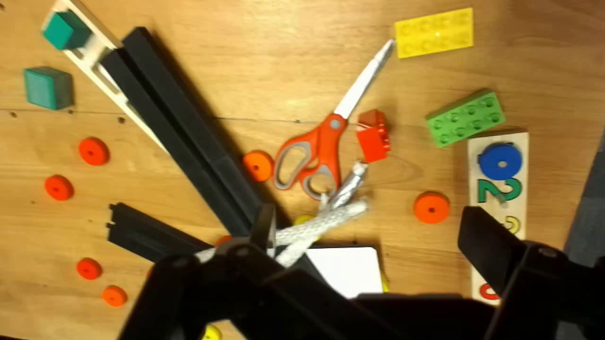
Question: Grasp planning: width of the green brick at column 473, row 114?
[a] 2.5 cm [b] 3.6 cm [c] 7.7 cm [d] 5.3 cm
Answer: [b]

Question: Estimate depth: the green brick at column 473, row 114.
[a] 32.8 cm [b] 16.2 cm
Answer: [a]

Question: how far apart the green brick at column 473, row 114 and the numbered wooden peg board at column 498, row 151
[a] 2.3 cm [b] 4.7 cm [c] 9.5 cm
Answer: [b]

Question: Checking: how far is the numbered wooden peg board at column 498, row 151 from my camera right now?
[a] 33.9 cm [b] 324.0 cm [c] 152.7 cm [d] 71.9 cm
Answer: [a]

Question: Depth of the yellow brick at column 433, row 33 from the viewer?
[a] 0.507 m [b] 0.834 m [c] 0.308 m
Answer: [c]

